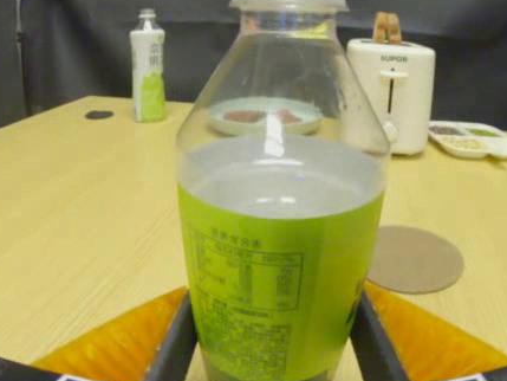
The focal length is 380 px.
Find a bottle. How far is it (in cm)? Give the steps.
Position in the image: (280, 135)
Edges: (179, 184), (384, 184)
Apparent span = 384 - 179 = 205 px
Physical span ≈ 5.6 cm
Distance from the camera = focal length × physical span / apparent span = 380 × 5.6 / 205 = 10.4 cm
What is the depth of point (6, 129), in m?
0.50
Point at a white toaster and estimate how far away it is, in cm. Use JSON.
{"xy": [395, 66], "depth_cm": 46.7}
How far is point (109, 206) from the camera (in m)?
0.32
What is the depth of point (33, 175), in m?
0.36
